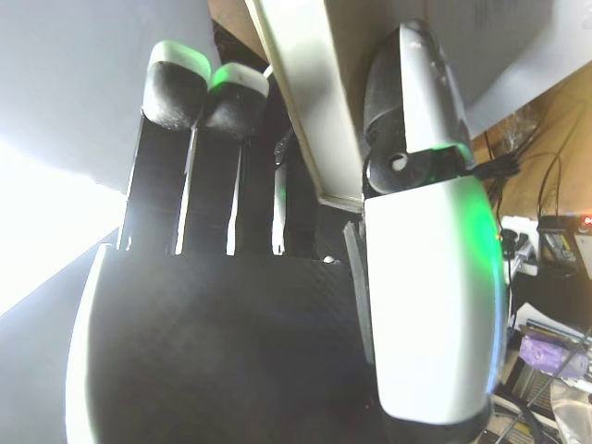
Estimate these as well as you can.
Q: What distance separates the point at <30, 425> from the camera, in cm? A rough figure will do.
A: Looks like 53 cm.
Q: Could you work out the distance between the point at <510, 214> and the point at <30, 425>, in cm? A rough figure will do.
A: 113 cm
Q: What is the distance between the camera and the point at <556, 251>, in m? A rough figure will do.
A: 0.63 m or so.
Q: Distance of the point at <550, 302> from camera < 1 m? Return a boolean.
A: True
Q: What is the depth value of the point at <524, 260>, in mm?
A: About 714 mm.
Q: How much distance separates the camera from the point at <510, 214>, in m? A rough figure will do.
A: Roughly 0.69 m.
